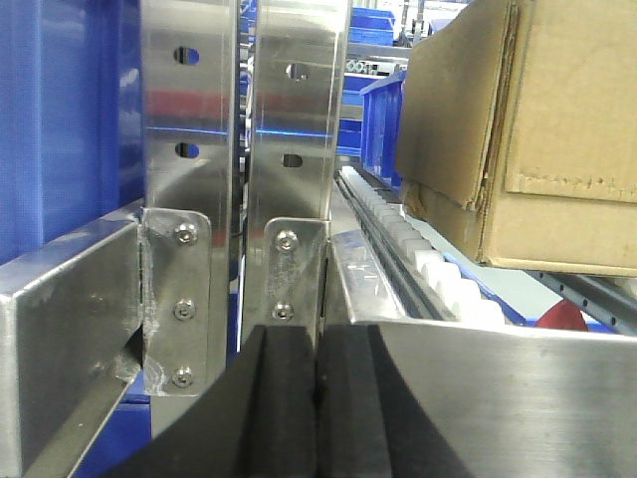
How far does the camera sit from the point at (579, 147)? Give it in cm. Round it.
Around 31 cm.
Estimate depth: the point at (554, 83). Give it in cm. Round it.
30 cm.
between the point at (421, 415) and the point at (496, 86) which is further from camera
Probably the point at (496, 86).
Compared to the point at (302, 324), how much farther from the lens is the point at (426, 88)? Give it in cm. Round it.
Just about 23 cm.
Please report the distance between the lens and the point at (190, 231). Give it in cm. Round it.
It's roughly 27 cm from the lens.
